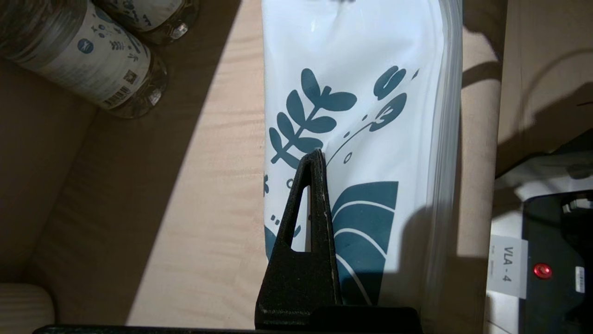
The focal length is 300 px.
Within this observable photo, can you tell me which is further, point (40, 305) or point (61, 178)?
point (61, 178)

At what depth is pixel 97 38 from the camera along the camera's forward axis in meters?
0.220

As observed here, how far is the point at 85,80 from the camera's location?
22.9 centimetres

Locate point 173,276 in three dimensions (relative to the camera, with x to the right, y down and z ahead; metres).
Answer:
(-0.084, 0.072, 0.204)

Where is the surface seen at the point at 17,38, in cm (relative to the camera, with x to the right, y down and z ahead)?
(-18.0, -8.5, 19.3)

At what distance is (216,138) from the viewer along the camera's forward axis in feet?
0.758

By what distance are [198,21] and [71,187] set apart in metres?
0.203

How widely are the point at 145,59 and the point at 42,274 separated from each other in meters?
0.208

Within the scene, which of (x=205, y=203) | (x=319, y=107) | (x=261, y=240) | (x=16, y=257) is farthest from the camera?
(x=16, y=257)

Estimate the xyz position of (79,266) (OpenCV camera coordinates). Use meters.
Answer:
(-0.180, 0.079, 0.247)

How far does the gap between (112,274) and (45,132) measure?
0.155 m

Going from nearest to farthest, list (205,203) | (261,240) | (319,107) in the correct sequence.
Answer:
(319,107), (261,240), (205,203)

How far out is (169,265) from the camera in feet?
0.683

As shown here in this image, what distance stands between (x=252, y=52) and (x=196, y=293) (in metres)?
0.188

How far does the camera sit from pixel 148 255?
219 millimetres

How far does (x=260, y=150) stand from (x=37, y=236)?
241 mm

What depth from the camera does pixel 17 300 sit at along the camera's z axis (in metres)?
0.222

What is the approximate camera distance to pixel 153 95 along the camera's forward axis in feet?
0.886

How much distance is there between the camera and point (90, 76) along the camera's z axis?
8.97 inches

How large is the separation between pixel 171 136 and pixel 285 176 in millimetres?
145

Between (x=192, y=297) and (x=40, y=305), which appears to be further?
(x=40, y=305)

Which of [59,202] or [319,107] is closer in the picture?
[319,107]

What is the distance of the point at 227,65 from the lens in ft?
0.842
